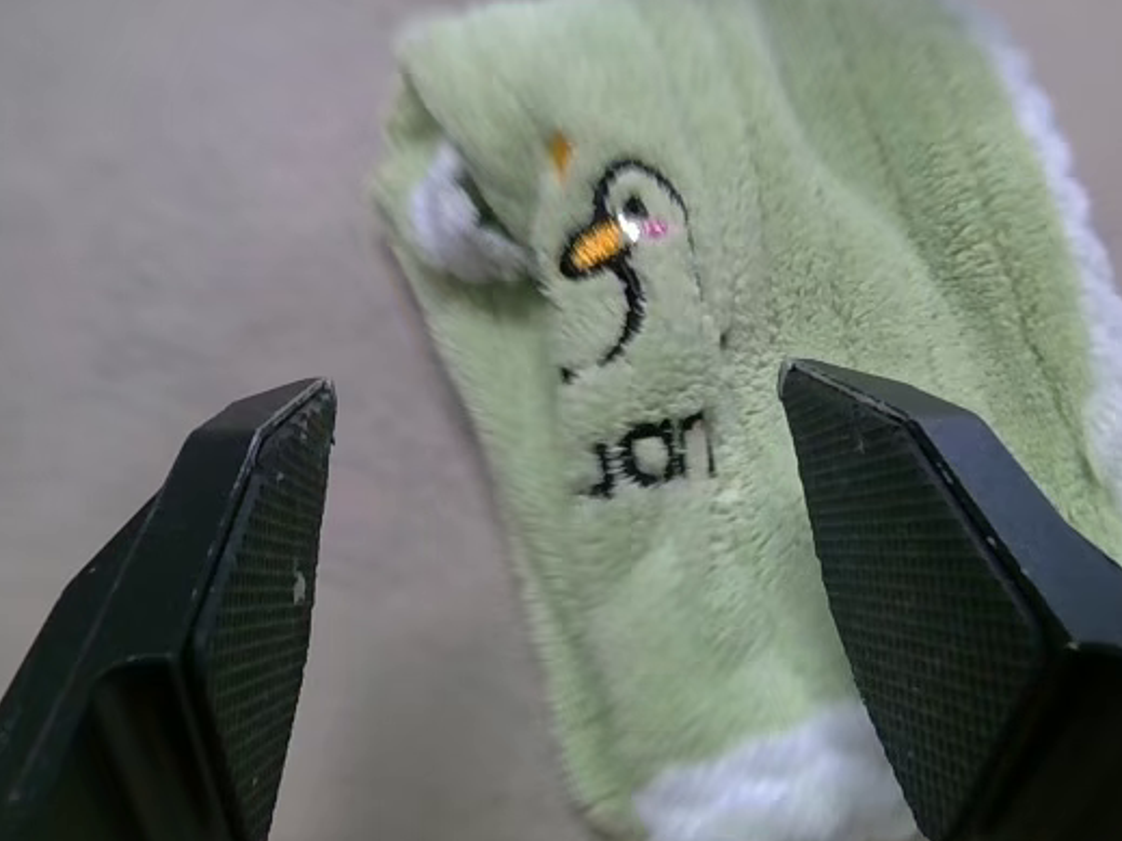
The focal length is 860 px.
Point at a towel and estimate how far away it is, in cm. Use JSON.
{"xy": [658, 189], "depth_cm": 13.7}
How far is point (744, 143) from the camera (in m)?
0.142
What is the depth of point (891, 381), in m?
0.088
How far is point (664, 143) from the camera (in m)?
0.139
